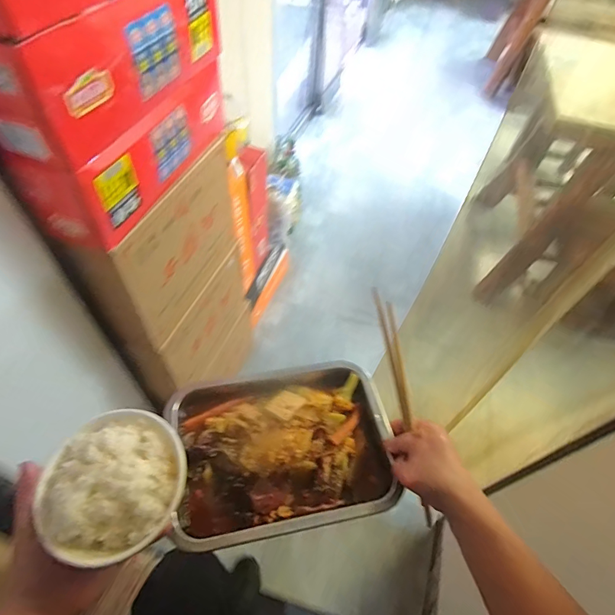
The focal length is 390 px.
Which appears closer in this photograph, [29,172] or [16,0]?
[16,0]

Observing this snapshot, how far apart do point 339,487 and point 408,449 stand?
92 millimetres

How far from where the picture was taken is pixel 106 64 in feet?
1.51

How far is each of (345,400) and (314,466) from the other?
0.337ft

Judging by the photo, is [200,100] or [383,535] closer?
[200,100]

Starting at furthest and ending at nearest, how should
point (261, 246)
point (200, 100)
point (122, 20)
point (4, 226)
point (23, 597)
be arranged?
point (261, 246)
point (200, 100)
point (4, 226)
point (122, 20)
point (23, 597)

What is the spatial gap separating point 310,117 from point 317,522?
8.598 feet

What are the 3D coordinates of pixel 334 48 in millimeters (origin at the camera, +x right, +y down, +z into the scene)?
(173, -1633, 2460)

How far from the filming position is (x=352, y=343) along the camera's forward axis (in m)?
1.49

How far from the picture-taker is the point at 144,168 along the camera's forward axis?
588 mm

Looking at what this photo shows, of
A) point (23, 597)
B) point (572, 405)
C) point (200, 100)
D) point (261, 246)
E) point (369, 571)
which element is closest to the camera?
point (23, 597)

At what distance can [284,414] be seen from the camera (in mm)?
475

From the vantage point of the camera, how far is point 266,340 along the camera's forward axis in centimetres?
155.7

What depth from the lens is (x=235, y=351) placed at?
50.02 inches

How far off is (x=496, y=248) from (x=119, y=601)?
6.074 feet

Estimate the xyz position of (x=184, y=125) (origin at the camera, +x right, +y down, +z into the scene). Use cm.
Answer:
(-20.3, -30.1, 64.3)

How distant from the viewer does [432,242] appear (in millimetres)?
1903

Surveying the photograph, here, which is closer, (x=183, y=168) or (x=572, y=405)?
(x=183, y=168)

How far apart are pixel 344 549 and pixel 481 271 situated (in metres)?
1.30

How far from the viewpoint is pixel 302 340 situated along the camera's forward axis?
1542 mm

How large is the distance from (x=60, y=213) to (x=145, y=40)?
0.26m

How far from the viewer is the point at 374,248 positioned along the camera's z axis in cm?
181.3

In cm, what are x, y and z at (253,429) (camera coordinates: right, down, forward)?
(-6.4, 14.3, 46.0)
